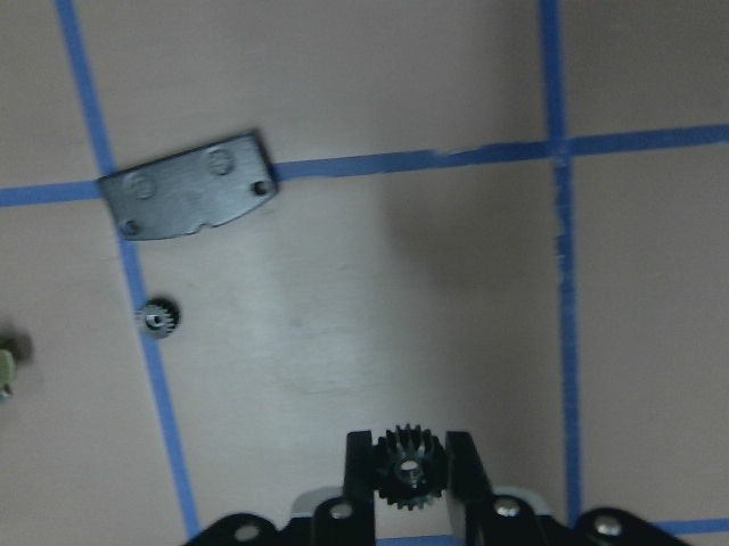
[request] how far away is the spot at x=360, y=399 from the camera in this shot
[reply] Estimated at 12.4 inches.
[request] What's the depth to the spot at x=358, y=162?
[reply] 11.0 inches or so.
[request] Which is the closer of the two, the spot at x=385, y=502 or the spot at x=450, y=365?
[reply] It looks like the spot at x=385, y=502 is nearer.
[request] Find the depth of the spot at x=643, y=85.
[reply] Close to 10.4 inches.
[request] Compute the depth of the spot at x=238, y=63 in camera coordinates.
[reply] It's 10.5 inches away.
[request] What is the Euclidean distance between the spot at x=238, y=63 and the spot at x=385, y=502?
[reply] That's roughly 9.1 inches.
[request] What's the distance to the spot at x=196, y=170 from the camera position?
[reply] Looks like 10.7 inches.
